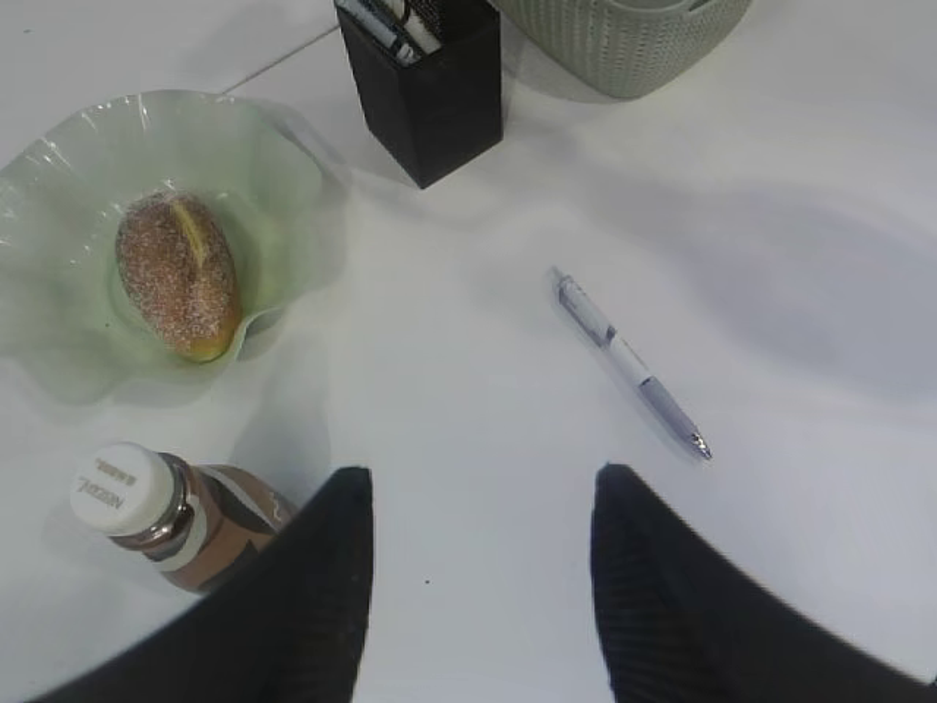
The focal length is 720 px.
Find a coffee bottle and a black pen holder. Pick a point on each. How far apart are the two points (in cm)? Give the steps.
Coffee bottle: at (199, 520), depth ≈ 29.1 cm
Black pen holder: at (434, 109), depth ≈ 44.8 cm
Offset in the image plane ≈ 22.9 cm
Depth offset = 44.8 - 29.1 = 15.7 cm
Straight-line distance = √(offset in the image plane² + depth offset²) = √(22.9² + 15.7²) = 27.8 cm
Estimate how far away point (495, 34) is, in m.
0.432
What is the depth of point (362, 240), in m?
0.489
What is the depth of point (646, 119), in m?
0.519
